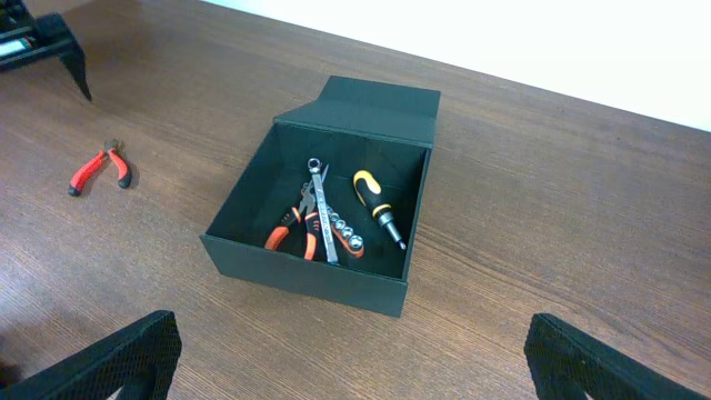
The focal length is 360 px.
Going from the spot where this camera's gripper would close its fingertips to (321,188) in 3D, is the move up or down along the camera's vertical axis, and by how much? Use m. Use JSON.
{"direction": "up", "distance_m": 0.048}

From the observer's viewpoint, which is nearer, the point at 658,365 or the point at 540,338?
the point at 540,338

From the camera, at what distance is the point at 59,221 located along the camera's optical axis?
451 mm

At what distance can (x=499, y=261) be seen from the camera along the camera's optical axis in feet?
1.376

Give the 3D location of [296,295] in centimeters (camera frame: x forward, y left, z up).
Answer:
(39.1, 6.1, -10.5)

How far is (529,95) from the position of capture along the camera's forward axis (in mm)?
636

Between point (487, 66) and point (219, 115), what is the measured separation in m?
0.493

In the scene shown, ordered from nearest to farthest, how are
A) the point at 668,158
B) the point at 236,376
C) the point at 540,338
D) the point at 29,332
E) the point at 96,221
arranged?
the point at 540,338 → the point at 236,376 → the point at 29,332 → the point at 96,221 → the point at 668,158

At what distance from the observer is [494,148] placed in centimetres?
54.6

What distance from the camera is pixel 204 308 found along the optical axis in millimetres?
380

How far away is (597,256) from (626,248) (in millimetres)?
42

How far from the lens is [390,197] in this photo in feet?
1.561

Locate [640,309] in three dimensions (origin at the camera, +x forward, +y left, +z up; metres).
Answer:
(0.383, -0.309, -0.119)

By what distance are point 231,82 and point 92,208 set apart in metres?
0.317

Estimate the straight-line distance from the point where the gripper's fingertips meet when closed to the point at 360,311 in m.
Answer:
0.297

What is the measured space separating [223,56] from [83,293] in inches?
20.10

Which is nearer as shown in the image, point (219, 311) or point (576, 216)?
point (219, 311)

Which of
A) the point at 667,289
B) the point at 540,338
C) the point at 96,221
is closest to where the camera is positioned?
the point at 540,338

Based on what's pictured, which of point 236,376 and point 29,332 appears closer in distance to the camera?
point 236,376

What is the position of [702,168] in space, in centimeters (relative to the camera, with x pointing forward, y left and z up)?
(52.1, -51.1, 4.4)

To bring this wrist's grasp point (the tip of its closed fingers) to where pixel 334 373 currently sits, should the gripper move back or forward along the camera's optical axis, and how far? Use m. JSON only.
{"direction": "forward", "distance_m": 0.245}

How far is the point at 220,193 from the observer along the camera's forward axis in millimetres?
483

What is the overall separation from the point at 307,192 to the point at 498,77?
1.499 ft

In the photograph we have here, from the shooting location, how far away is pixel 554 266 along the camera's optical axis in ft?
1.364

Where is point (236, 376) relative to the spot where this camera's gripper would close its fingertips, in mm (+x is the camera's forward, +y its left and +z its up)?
(243, 109, -132)

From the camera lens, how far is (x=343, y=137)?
0.444 meters

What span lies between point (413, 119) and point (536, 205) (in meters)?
0.215
